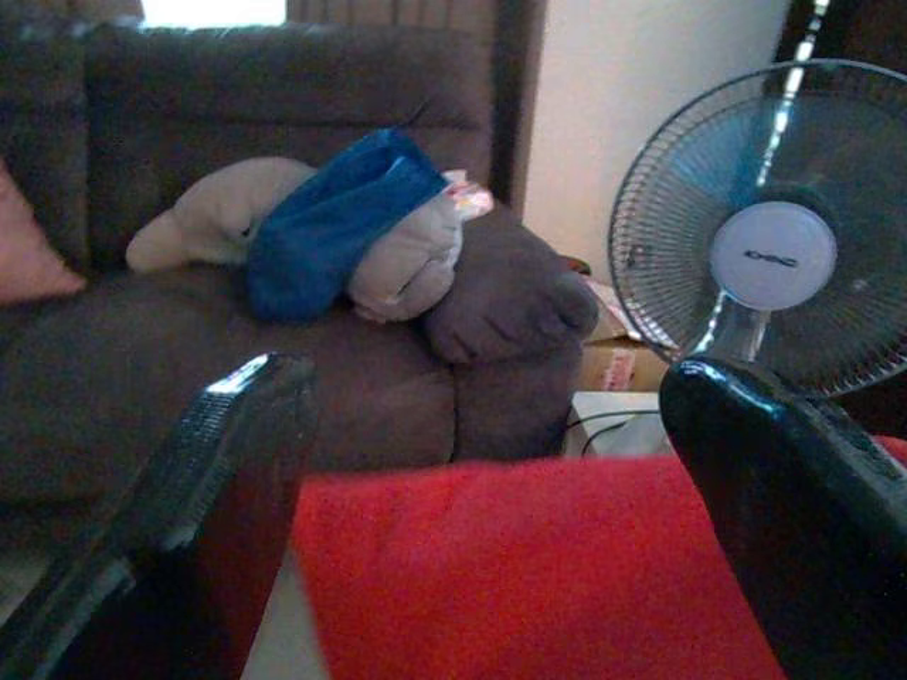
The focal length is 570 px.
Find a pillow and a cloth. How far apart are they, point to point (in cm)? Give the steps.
Pillow: at (33, 269), depth ≈ 95.2 cm
Cloth: at (309, 244), depth ≈ 88.5 cm
Offset in the image plane ≈ 48.6 cm
Depth offset = 95.2 - 88.5 = 6.7 cm
Distance = √(offset in the image plane² + depth offset²) = √(48.6² + 6.7²) = 49.1 cm
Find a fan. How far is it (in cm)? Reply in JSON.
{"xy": [757, 241], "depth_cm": 52.1}
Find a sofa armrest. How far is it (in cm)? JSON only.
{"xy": [515, 303], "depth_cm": 86.9}
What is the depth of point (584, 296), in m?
0.89
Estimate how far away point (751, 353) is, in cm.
59.5
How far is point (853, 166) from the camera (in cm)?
51.6
